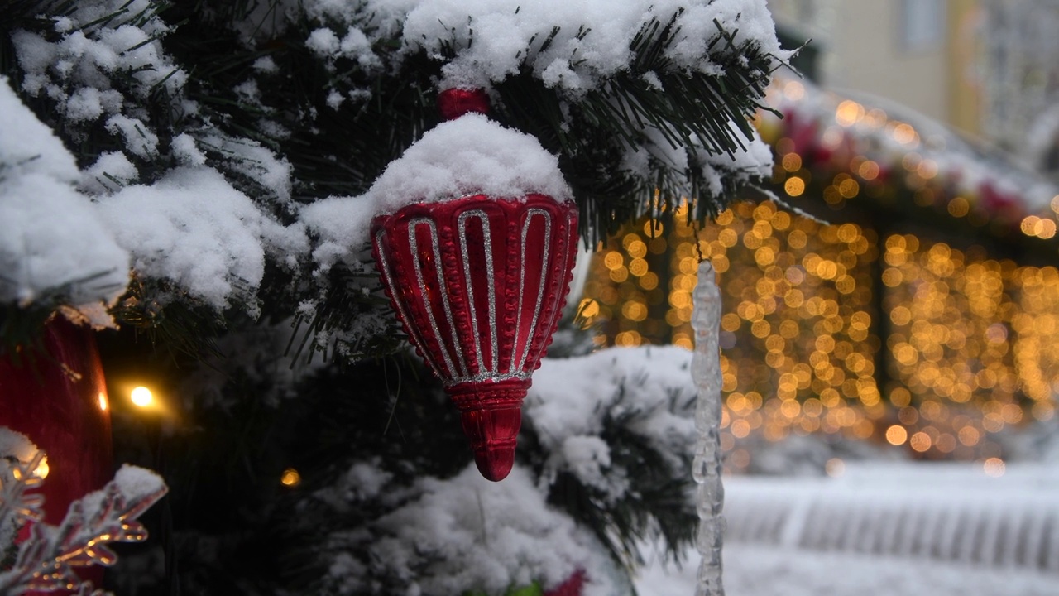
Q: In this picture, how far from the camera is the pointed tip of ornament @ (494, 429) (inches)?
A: 19.6
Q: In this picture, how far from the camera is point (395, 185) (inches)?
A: 19.1
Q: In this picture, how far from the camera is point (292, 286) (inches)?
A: 19.6
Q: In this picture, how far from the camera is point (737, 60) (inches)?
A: 19.6
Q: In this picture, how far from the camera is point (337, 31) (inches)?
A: 21.9
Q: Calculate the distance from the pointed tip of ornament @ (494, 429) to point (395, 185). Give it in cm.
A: 9.6
